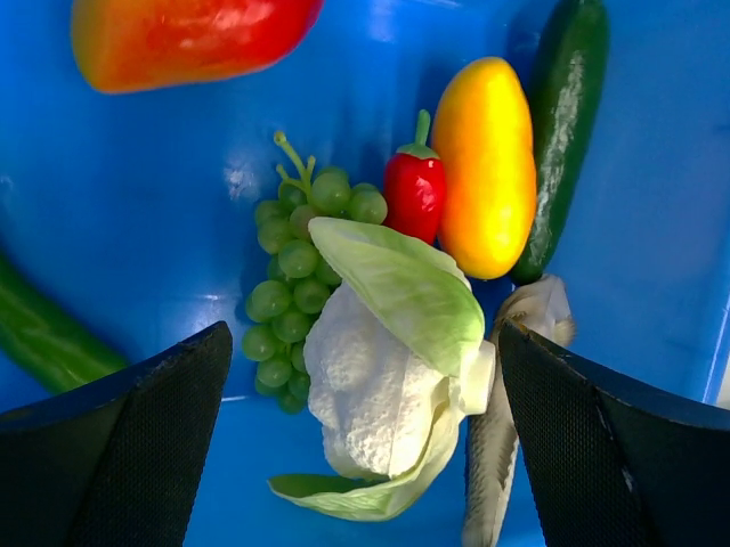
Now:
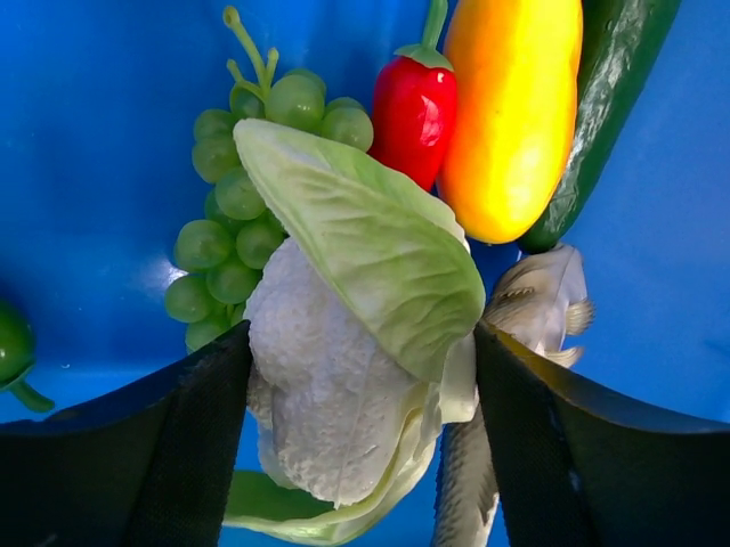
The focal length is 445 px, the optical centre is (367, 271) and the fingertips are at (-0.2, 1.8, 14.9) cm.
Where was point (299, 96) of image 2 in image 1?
[332, 187]
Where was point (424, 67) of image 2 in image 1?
[419, 159]
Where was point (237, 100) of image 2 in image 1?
[285, 193]
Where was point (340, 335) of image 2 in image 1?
[386, 349]
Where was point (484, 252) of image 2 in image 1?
[482, 286]
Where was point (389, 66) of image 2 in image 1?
[393, 160]
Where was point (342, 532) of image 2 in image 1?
[393, 506]
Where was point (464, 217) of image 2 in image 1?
[462, 261]
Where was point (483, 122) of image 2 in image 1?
[466, 190]
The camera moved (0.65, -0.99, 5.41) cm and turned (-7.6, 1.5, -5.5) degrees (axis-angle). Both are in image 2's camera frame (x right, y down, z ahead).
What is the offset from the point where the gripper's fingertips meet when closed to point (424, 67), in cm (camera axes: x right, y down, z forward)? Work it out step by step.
Match in image 1: (419, 159)
Lens distortion: small
Without the rotation = (419, 159) rotated by (7.6, -1.5, 5.5) degrees = (423, 100)
Parallax in y = 100 - 67 = 33 px
Pixels from centre = 100 - 271 = -171 px
Depth = (focal length · move down - pixels from centre · move ahead) / parallax = (445 · (-0.99) - (-171) · 5.41) / 33 = (-440.55 - (-925.11)) / 33 = 484.56 / 33 = 14.7 cm
Right of the camera = (x - centre x) · depth / focal length = (424 - 367) · 14.7 / 445 = 1.9 cm
Down from the camera = (y - centre y) · depth / focal length = (67 - 271) · 14.7 / 445 = -6.7 cm
From the fingertips = (right, down, depth) - fingertips = (1.9, -6.7, 14.7) - (-0.2, 1.8, 14.9) = (2.1, -8.5, -0.2) cm
Between the fingers? no
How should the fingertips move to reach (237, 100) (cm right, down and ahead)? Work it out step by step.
Match in image 1: (285, 193)
Lens distortion: small
Without the rotation = (285, 193) rotated by (7.6, -1.5, 5.5) degrees = (281, 121)
Parallax in x = 281 - 237 = 44 px
Pixels from centre = 281 - 367 = -86 px
Depth = (focal length · move right - pixels from centre · move ahead) / parallax = (445 · 0.65 - (-86) · 5.41) / 44 = (289.25 - (-465.26)) / 44 = 754.51 / 44 = 17.1 cm
Right of the camera = (x - centre x) · depth / focal length = (237 - 367) · 17.1 / 445 = -5.0 cm
Down from the camera = (y - centre y) · depth / focal length = (100 - 271) · 17.1 / 445 = -6.6 cm
From the fingertips = (right, down, depth) - fingertips = (-5.0, -6.6, 17.1) - (-0.2, 1.8, 14.9) = (-4.8, -8.4, 2.2) cm
Between the fingers? no
